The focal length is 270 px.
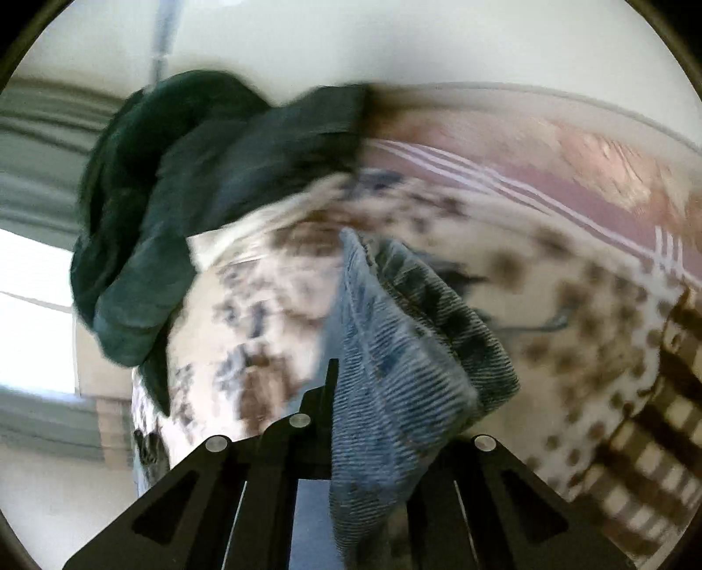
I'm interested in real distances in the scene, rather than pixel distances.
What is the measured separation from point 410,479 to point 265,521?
3.5cm

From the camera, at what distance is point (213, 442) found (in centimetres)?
6.4

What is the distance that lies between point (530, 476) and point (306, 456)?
6.5cm

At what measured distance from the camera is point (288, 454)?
6.3cm

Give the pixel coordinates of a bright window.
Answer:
(31, 307)

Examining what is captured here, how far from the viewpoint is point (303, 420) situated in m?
0.08

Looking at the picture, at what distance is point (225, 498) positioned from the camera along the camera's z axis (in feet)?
0.17

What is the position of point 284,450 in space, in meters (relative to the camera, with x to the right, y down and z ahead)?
(-0.018, 0.042, 0.063)

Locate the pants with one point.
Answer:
[395,373]

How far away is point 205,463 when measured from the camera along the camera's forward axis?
5.5 centimetres

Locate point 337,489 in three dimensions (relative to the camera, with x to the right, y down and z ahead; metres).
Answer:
(-0.003, 0.051, 0.058)

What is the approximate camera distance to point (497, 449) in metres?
0.06

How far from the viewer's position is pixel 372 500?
0.174ft

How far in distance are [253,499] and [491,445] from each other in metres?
0.07

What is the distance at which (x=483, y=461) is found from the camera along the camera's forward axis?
5.8 cm

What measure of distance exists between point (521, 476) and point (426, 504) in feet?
0.10
